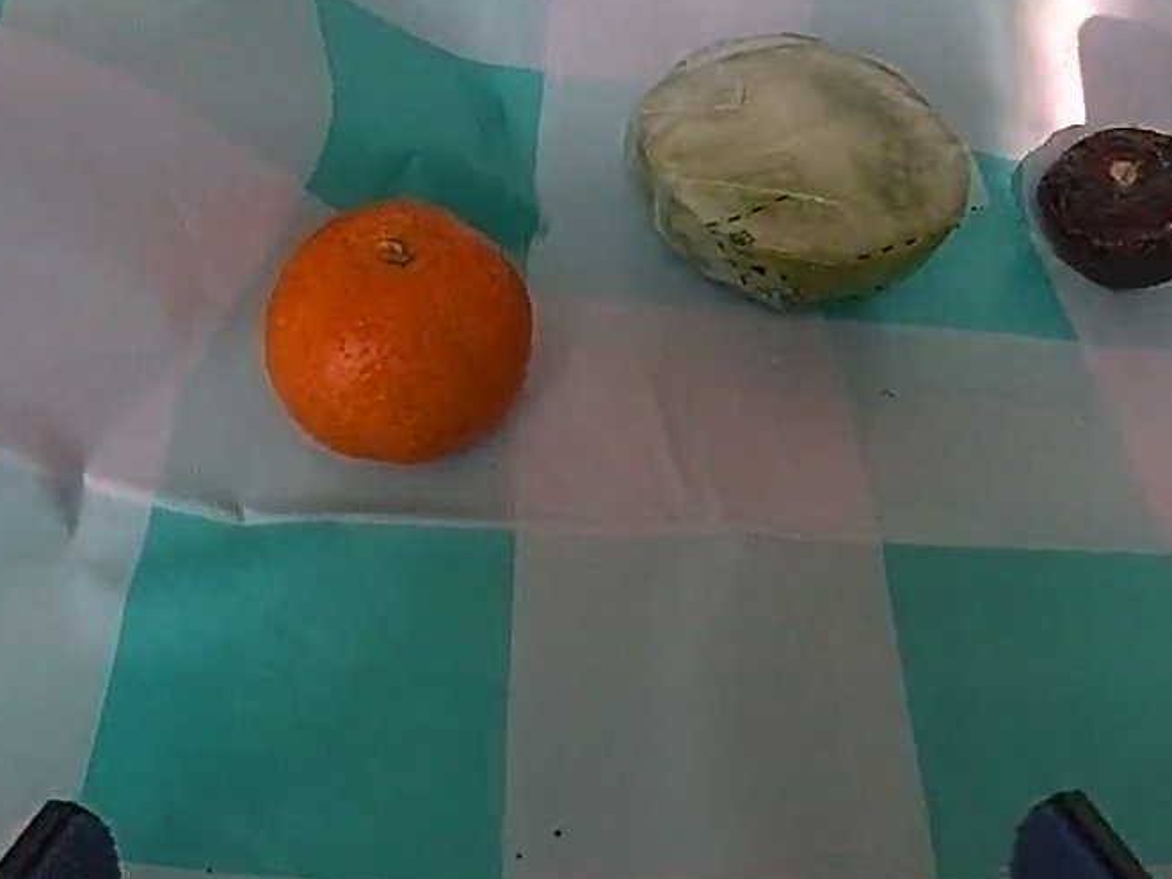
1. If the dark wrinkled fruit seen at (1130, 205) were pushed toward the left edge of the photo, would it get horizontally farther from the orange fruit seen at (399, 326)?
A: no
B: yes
A
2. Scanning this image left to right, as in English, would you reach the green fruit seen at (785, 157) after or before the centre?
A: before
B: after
B
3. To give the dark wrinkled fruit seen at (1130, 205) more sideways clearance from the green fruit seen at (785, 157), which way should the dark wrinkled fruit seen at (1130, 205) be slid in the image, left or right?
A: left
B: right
B
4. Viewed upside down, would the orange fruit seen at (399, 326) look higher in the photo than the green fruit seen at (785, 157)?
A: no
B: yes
B
